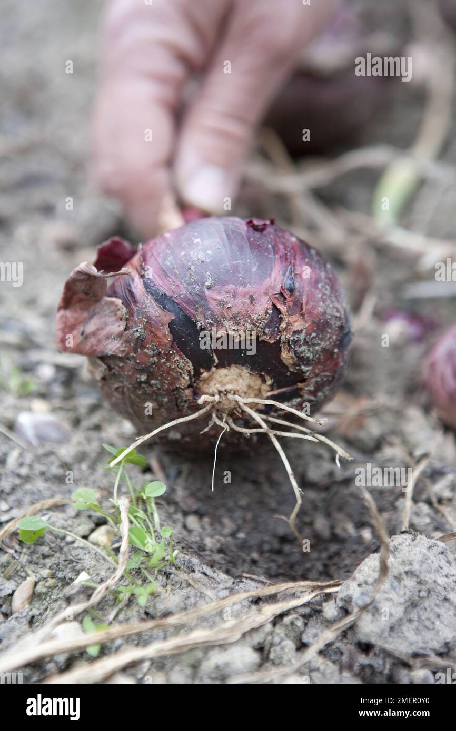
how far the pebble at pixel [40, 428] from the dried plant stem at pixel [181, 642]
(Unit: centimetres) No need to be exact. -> 9 centimetres
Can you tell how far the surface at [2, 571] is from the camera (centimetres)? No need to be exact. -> 21 centimetres
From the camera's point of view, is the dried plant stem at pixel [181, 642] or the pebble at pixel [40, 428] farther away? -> the pebble
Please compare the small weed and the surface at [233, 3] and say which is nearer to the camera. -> the small weed
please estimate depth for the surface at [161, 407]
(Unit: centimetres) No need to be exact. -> 22 centimetres
